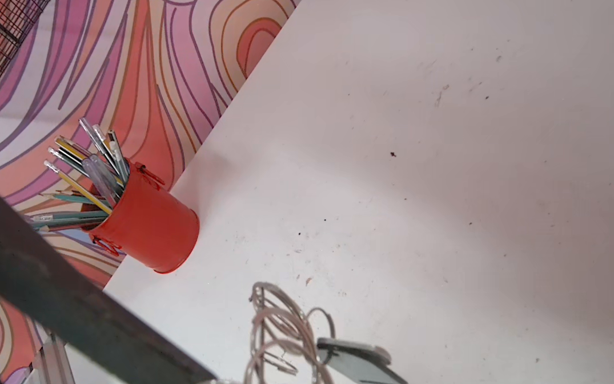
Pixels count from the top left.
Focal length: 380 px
Question: How far does the surface at (143, 178) lie from the point of view of this shot?
Answer: 422 millimeters

Question: Which is nearer to the camera, would you say: the surface at (385, 88) or the surface at (392, 340)?
Answer: the surface at (392, 340)

Question: Who's farther from the camera here, the surface at (470, 147) or the surface at (354, 11)?
Answer: the surface at (354, 11)

Question: Distance of the surface at (608, 20) from camera < 150 millimeters?
Answer: no

